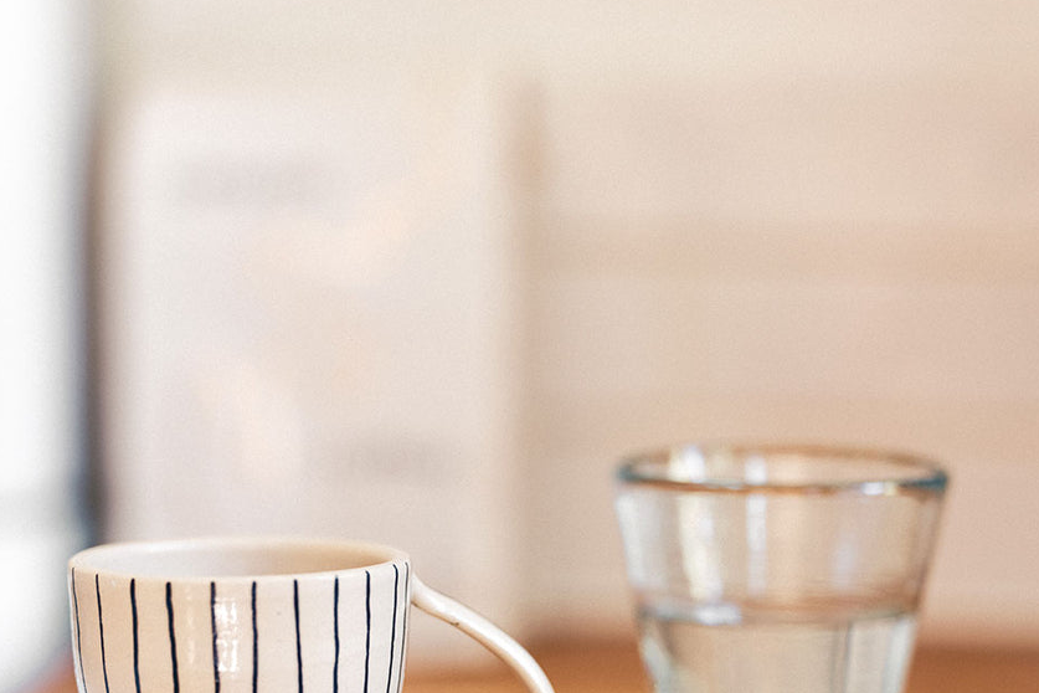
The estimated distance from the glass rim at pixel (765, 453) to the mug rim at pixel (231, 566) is 19 centimetres.
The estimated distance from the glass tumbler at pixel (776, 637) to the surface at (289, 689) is 16 centimetres.
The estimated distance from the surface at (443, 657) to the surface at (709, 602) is 31 centimetres.
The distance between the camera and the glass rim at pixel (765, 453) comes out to 79 centimetres.
